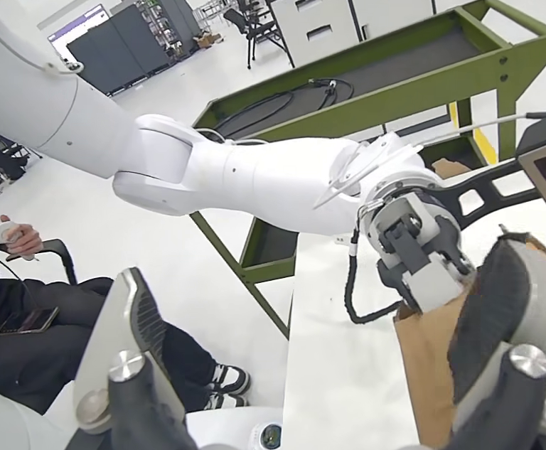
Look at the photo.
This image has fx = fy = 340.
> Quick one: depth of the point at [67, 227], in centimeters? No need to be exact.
275
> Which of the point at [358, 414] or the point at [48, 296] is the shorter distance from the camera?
point at [358, 414]
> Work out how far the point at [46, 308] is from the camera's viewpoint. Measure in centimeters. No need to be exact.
96
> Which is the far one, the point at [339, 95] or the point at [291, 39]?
point at [291, 39]
